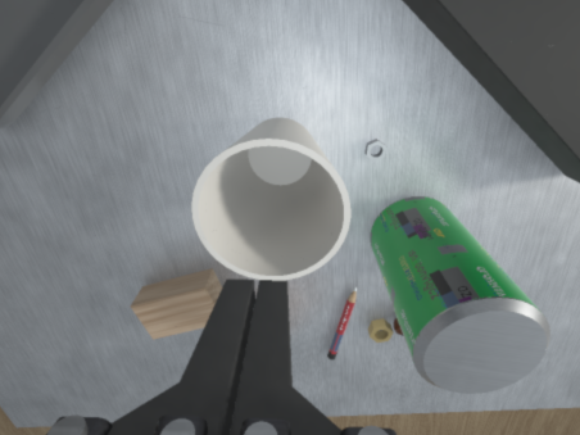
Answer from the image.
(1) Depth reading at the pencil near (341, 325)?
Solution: 0.311 m
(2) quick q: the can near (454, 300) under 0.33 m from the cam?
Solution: Yes
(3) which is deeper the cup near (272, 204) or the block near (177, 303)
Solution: The block
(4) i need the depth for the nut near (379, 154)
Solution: 0.241 m
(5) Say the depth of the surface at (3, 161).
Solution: 0.252 m
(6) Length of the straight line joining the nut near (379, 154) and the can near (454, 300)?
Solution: 0.118 m
